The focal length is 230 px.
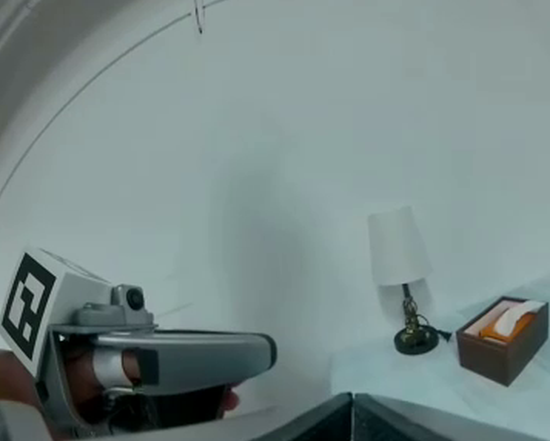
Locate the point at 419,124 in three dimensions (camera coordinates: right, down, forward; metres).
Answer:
(0.425, -0.328, 0.635)

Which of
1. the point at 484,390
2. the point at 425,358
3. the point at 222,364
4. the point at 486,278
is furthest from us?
the point at 486,278

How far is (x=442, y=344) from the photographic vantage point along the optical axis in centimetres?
43.1

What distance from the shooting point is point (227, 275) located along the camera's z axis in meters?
0.743

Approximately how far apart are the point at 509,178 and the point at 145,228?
4.142 ft

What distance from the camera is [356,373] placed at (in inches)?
19.26

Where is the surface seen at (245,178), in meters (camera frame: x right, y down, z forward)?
(-0.090, -0.128, 0.749)

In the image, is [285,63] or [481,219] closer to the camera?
[481,219]

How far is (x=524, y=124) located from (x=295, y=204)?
89.5 cm

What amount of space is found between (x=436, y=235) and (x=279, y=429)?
0.723m

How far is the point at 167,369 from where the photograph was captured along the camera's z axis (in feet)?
0.360

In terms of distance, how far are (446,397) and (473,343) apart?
0.127m

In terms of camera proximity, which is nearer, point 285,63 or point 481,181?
point 481,181

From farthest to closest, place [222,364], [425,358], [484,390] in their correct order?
[425,358]
[484,390]
[222,364]

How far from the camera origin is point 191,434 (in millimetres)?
56

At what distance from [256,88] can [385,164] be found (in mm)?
479

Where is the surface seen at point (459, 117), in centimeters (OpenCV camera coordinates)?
(56.7, -37.9, 60.3)

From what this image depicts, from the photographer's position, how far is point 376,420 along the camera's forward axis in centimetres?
6.0

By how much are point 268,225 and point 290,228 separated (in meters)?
0.066

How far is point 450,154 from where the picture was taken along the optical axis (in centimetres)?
60.3

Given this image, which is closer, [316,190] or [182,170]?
[316,190]

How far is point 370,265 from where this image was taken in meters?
0.637

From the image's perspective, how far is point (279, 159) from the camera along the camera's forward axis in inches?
28.64
